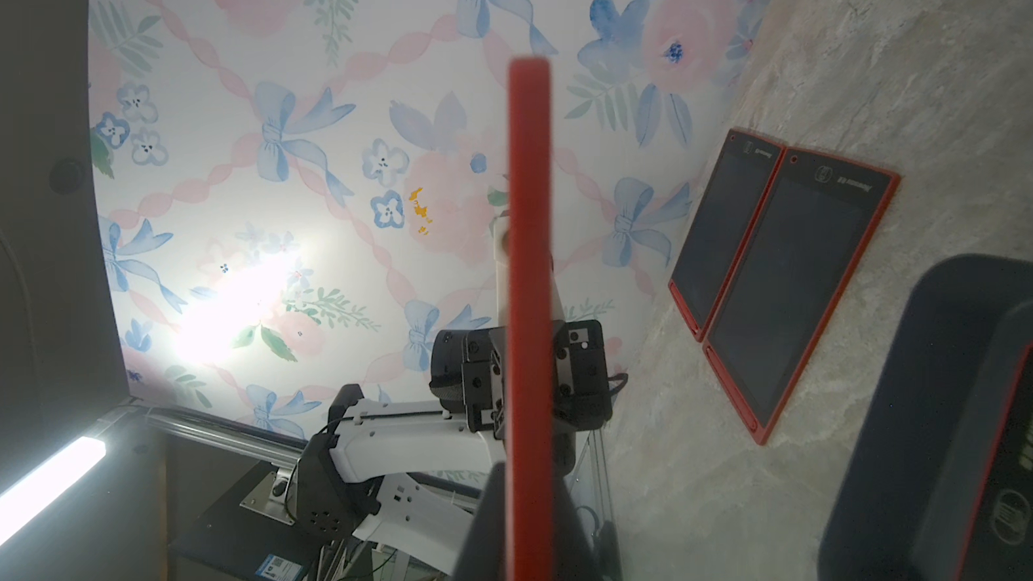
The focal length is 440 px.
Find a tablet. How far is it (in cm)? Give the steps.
Position in the image: (827, 200)
Edges: (732, 402), (844, 160)
Apparent size = sqrt((844 - 732)^2 + (402 - 160)^2) = 267 px
True size ≈ 20.7 cm
Depth = focal length * true size / apparent size = 440 * 20.7 / 267 = 34.1 cm
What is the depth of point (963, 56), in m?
0.256
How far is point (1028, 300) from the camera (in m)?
0.193
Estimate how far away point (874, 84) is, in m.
0.321
